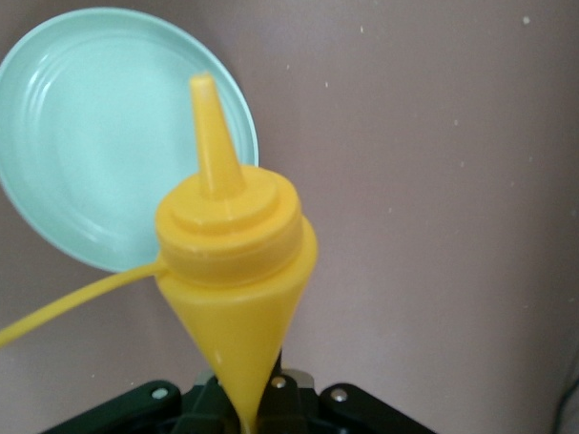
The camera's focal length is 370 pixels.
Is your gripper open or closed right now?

Closed around something

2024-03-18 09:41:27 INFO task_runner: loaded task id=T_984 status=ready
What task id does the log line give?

T_984

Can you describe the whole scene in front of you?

I'm looking down at a plain brownish-grey surface with small pale specks on it. A round mint-green plate sits at the upper left, and a yellow squeeze bottle with a pointed nozzle and a thin yellow strap is in front of it. The black jaws of my gripper are at the bottom of the view, and part of a dark cable-like object shows at the lower right edge.

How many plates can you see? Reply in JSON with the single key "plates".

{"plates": 1}

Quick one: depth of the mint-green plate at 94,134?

~29 cm

